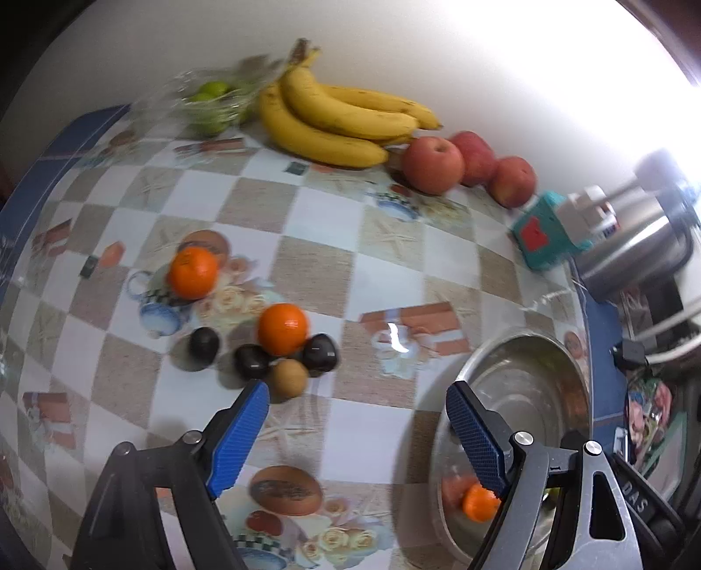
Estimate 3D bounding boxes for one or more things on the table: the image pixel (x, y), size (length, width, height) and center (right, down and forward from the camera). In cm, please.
1. black round fruit: [204, 343]; [2.3, 2.0, 2.3]; [-10.0, 4.1, 16.4] cm

